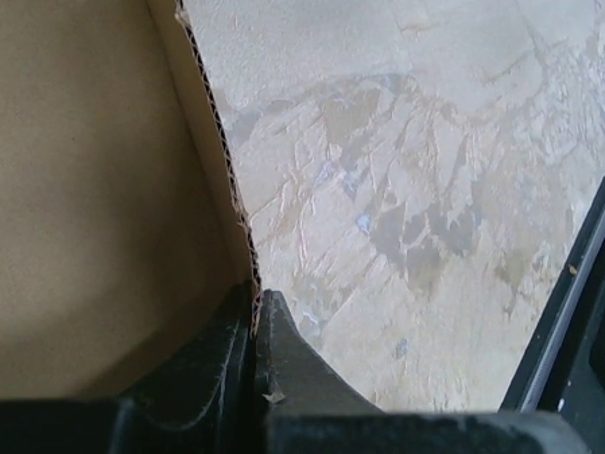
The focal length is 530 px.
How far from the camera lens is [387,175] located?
0.734 ft

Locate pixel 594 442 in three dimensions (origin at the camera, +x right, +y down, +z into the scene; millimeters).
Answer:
(169, 125, 309)

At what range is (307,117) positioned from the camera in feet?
0.646

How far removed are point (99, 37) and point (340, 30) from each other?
0.352ft

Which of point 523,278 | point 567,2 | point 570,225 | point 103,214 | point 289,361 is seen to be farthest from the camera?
point 567,2

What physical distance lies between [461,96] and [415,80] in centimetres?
3.9

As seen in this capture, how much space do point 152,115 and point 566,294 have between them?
285 millimetres

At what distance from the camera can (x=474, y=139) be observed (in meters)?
0.277

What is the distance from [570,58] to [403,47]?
0.207 meters

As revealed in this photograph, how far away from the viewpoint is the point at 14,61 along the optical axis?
5.03 inches

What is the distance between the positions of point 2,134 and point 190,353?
0.246 feet

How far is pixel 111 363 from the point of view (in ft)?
0.444

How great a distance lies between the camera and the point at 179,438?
4.1cm

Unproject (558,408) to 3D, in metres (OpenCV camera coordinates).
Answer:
(0.140, 0.099, 0.292)

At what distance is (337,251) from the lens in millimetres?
198

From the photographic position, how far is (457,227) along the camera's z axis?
255mm

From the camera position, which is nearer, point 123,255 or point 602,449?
point 123,255

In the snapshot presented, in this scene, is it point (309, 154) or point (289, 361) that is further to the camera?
point (309, 154)

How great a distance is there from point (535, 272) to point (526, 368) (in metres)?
0.054

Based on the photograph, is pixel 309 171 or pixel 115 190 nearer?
pixel 115 190

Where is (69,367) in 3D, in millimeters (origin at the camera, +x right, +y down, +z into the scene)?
(-58, 35, 128)

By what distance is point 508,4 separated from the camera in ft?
1.074

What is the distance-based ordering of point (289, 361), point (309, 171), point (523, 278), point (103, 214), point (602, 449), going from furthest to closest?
1. point (602, 449)
2. point (523, 278)
3. point (309, 171)
4. point (103, 214)
5. point (289, 361)
